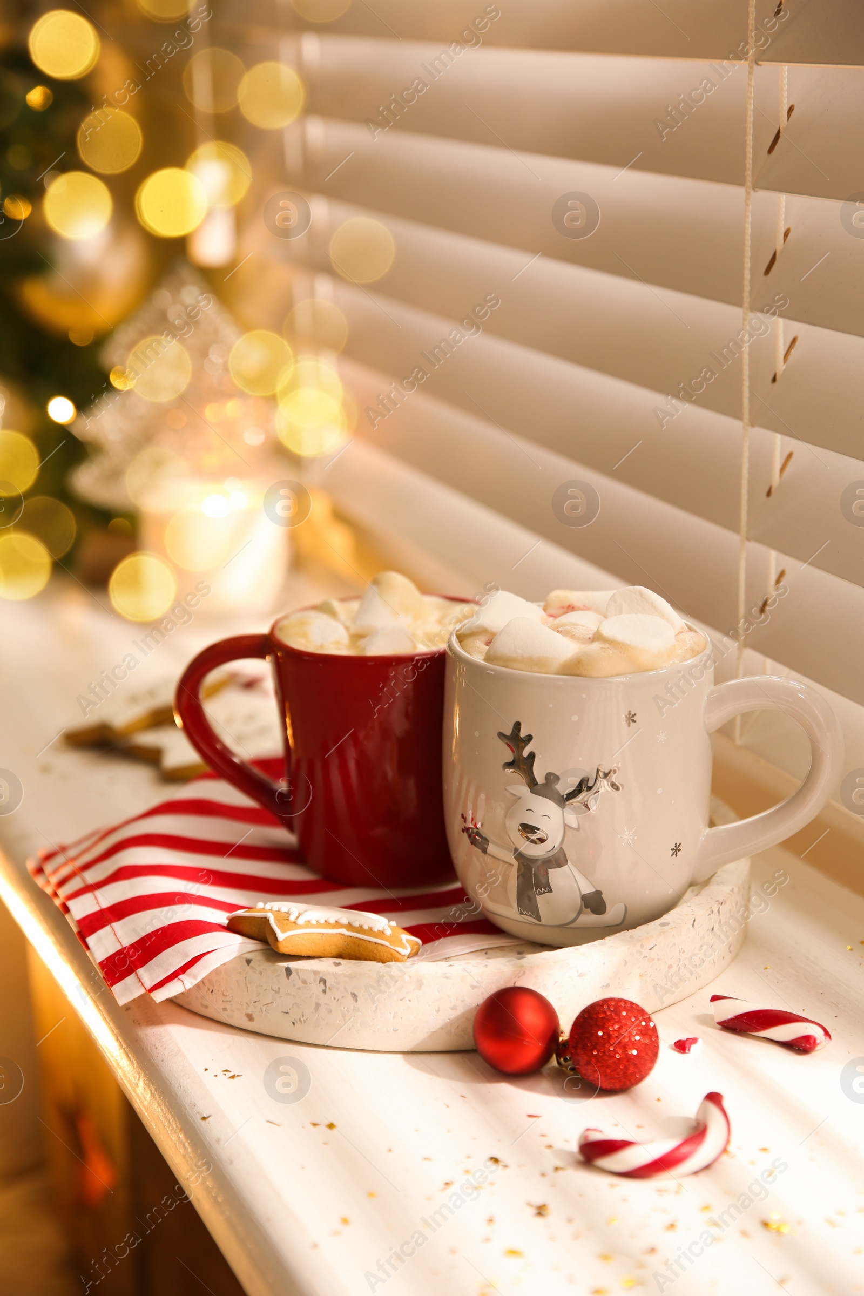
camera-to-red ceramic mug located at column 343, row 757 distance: 58.2 centimetres
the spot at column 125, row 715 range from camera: 74.9 centimetres
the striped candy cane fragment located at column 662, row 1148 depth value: 48.9 centimetres
